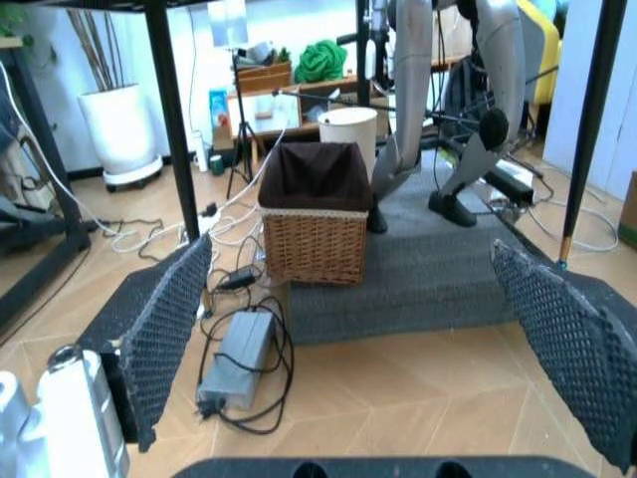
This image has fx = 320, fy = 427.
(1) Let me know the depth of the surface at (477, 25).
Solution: Approx. 96.2 centimeters
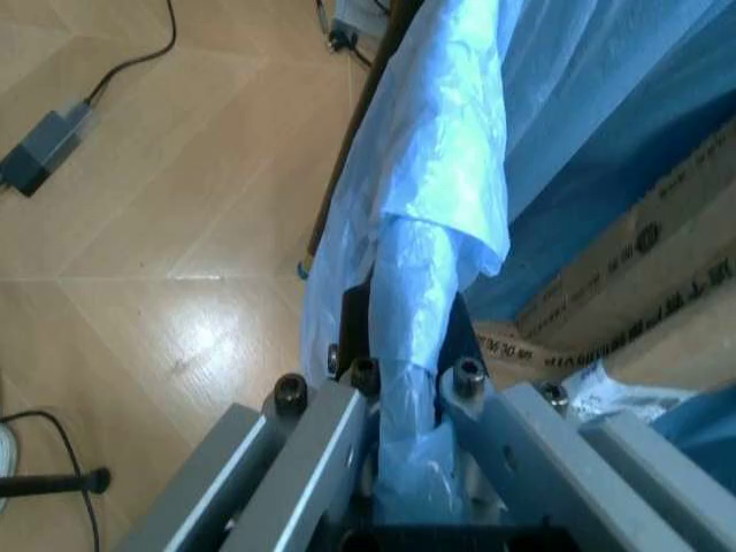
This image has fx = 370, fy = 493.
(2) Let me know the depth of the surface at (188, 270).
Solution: Approx. 76.4 centimeters
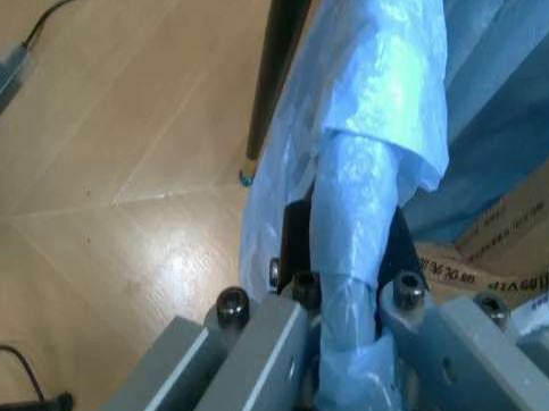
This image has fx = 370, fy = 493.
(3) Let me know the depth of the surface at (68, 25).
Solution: Approx. 84.7 centimeters
